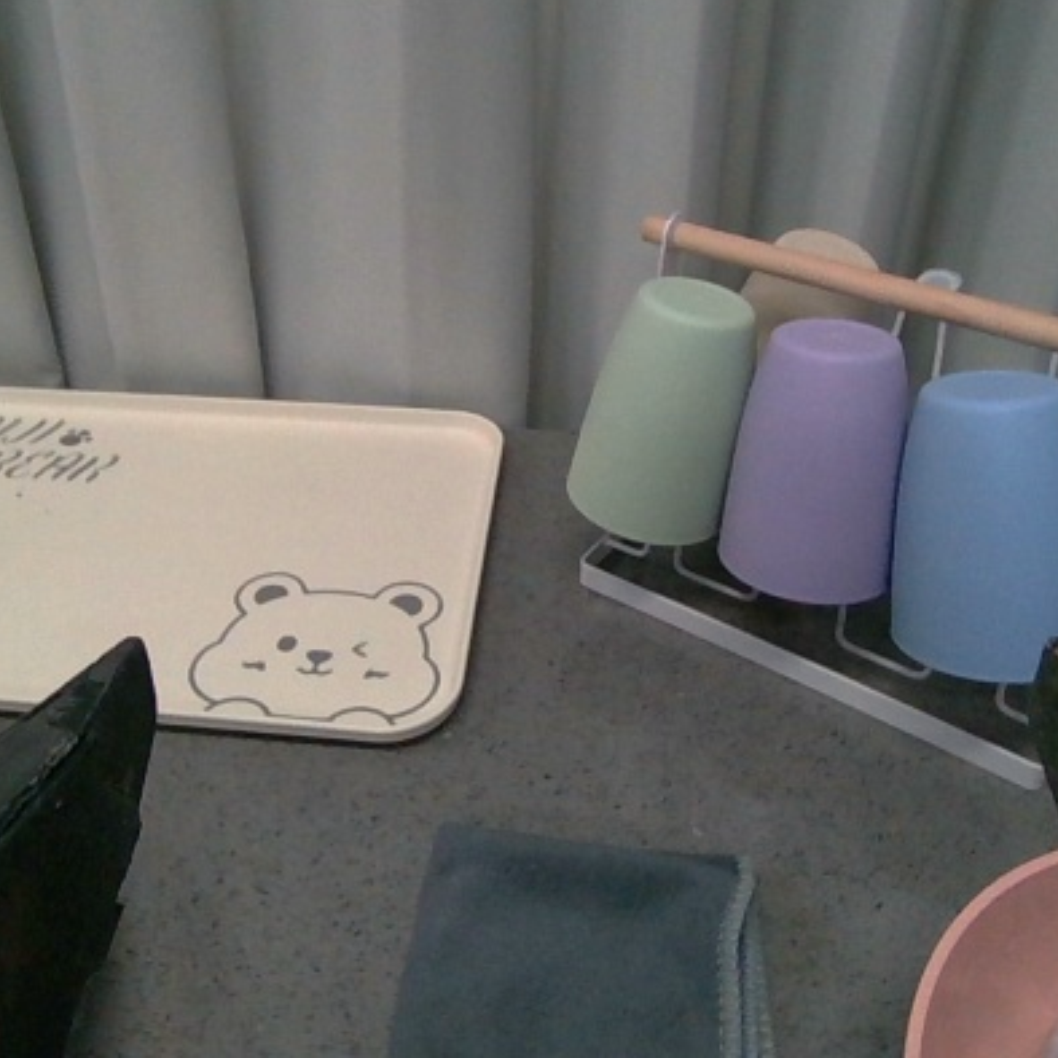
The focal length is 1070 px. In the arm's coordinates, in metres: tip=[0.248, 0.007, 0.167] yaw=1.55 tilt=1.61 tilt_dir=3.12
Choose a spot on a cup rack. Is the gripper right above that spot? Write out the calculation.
Cup rack: pixel (806, 277)
Spot straight below the gripper: below the image
Error right in the image ≈ 0.133 m
Error up in the image ≈ 0.377 m
Image right, in the arm's axes = (cos(yaw), sin(yaw)) = (cos(1.55), sin(1.55)) = (0.021, 1.000)
Image up, in the arm's axes = (-sin(yaw), cos(yaw)) = (-1.000, 0.021)
Move = error right × image right + error up × image up = 0.133 × (0.021, 1.000) + 0.377 × (-1.000, 0.021) = (-0.374, 0.141) m
Target = tip + move = (0.248, 0.007) + (-0.374, 0.141) = (-0.126, 0.148) m
Length of the move = √((-0.374)² + 0.141²) = 0.400 m
Lined up (within 0.02 m)? 0.400 ≥ 0.02, so no
